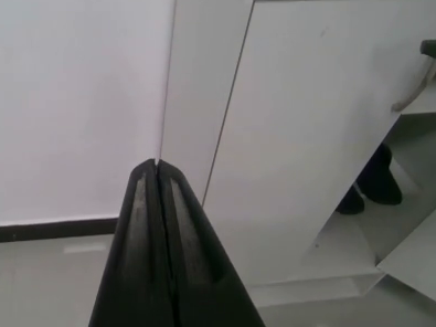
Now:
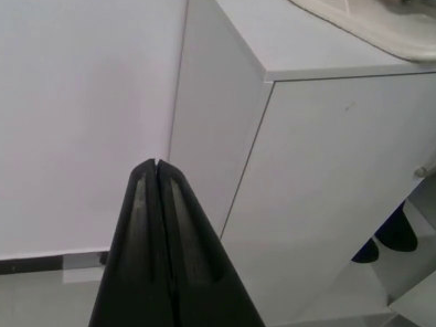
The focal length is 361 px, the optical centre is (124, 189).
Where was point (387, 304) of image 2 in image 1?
[375, 263]
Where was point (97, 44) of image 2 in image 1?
[95, 0]
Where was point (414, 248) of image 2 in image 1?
[399, 201]
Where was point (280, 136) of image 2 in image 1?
[263, 58]
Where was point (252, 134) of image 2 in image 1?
[236, 55]
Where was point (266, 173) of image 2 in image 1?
[251, 100]
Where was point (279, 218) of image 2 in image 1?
[266, 152]
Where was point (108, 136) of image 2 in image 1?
[106, 95]
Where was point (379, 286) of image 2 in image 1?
[365, 244]
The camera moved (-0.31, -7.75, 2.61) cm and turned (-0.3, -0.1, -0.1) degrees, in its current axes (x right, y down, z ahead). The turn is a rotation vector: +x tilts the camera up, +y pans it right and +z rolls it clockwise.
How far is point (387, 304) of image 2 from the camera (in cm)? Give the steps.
Same point in image 1: (375, 263)
Lens distortion: too large to triangulate
Depth by eye ~ 69.7 cm
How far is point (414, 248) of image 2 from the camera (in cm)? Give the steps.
Same point in image 1: (399, 201)
Lens distortion: too large to triangulate
Depth by eye ~ 57.6 cm
